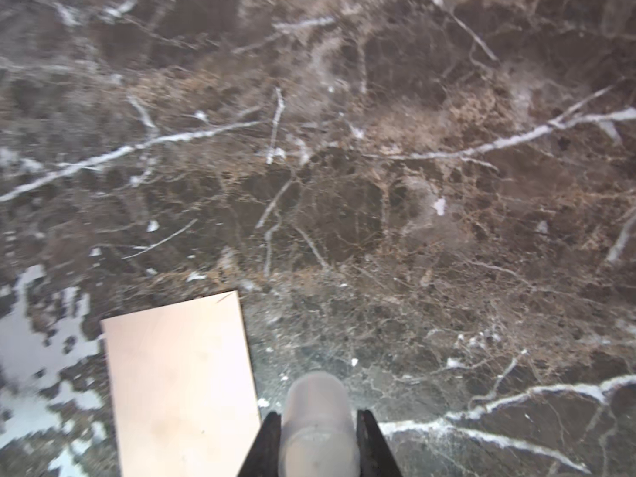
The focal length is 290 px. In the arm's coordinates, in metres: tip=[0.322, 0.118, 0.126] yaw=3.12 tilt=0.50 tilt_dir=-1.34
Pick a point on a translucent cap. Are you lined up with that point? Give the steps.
Translucent cap: pixel (317, 430)
Going straight down, the gripper lands at: (313, 403)
Gap right in the picture ~ 0.003 m
Gap up in the picture ~ 0.000 m
Picture right, in the arm's axes = (cos(yaw), sin(yaw)) = (cos(3.12), sin(3.12)) = (-1.000, 0.022)
Picture up, in the arm's axes = (-sin(yaw), cos(yaw)) = (-0.022, -1.000)
Move = gap right * picture right + gap up * picture up = 0.003 * (-1.000, 0.022) + 0.000 * (-0.022, -1.000) = (-0.003, 0.000) m
Goal = tip + move = (0.322, 0.118) + (-0.003, 0.000) = (0.319, 0.118) m
Length of the move = sqrt((-0.003)**2 + 0.000**2) = 0.003 m
Lined up (within 0.02 m)? 0.003 < 0.02, so yes
